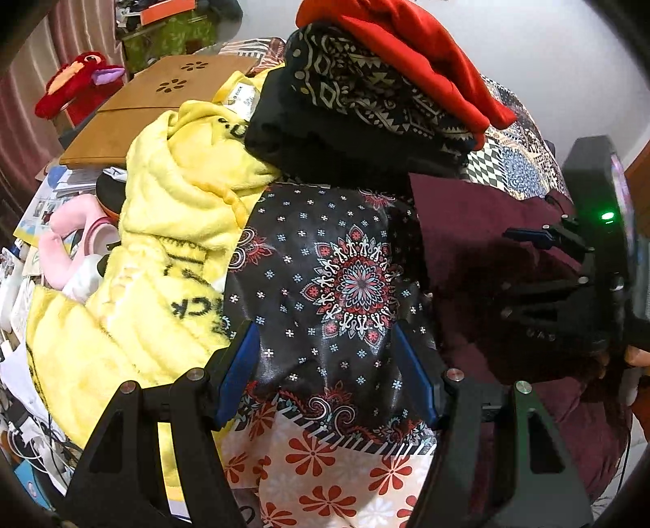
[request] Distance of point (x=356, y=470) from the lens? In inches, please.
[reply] 5
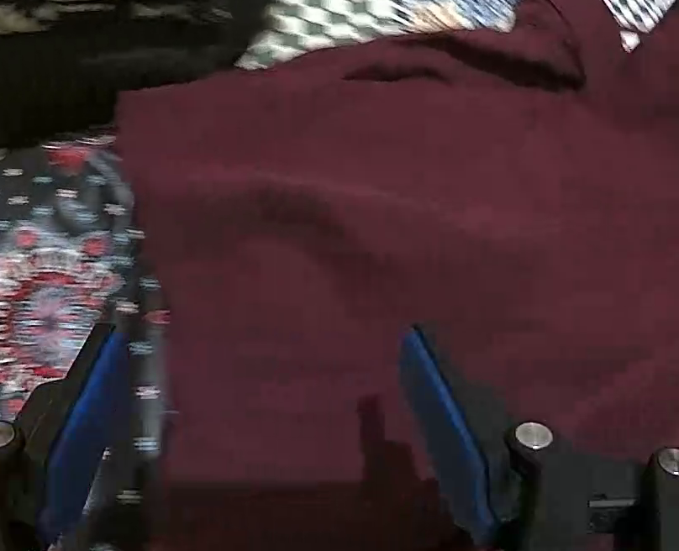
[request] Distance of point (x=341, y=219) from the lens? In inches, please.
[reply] 8
